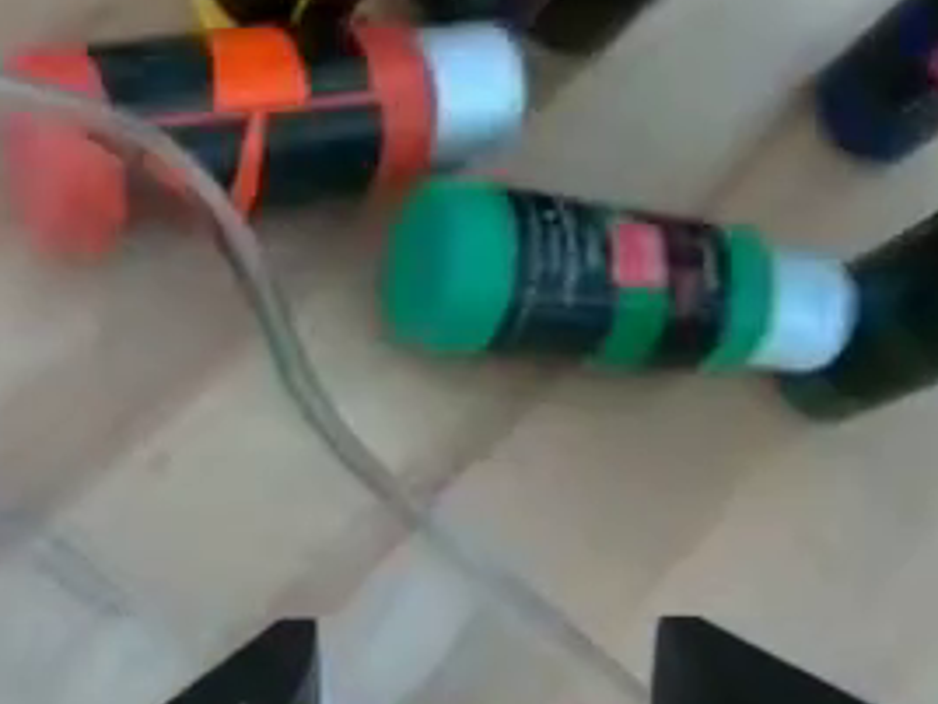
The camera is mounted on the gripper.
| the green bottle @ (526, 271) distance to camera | 21.7 cm |
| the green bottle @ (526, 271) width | 3.1 cm |
